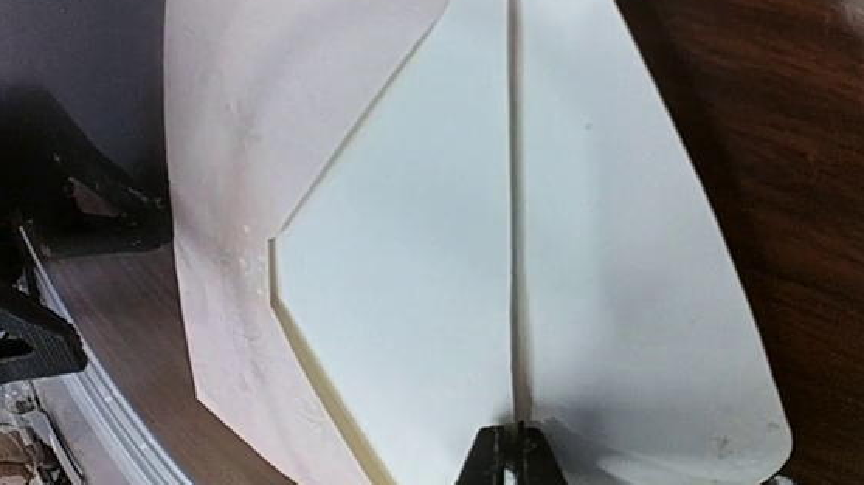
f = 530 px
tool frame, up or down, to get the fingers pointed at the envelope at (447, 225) Up.
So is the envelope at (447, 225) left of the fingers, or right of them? Left.
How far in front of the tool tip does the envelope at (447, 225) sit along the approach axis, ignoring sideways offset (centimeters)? 1.7 cm.
